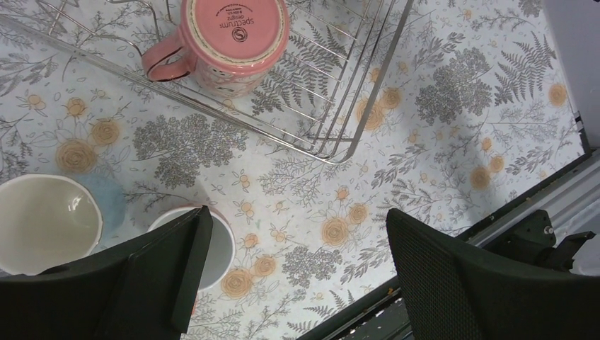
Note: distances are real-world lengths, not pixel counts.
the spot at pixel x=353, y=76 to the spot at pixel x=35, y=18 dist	37.0 cm
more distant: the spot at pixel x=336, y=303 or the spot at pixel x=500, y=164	the spot at pixel x=500, y=164
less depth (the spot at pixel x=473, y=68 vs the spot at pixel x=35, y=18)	the spot at pixel x=35, y=18
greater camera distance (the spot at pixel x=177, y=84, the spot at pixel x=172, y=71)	the spot at pixel x=177, y=84
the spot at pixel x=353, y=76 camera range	42.2 cm
